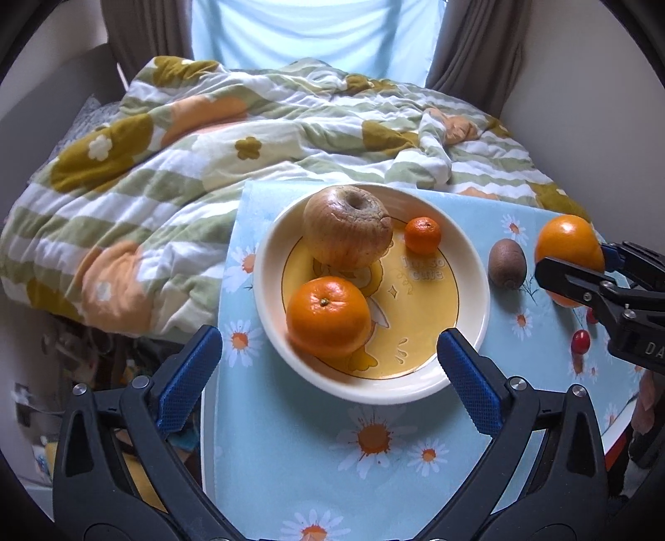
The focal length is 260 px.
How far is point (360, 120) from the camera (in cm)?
61.8
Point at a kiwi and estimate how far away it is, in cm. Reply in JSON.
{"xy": [507, 264], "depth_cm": 21.6}
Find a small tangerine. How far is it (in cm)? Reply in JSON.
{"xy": [423, 235], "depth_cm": 21.9}
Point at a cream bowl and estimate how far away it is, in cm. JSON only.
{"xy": [474, 271], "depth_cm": 20.8}
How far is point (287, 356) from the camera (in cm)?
15.2
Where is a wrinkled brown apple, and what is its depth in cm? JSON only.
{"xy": [347, 227], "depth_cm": 17.3}
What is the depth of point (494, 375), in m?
0.069
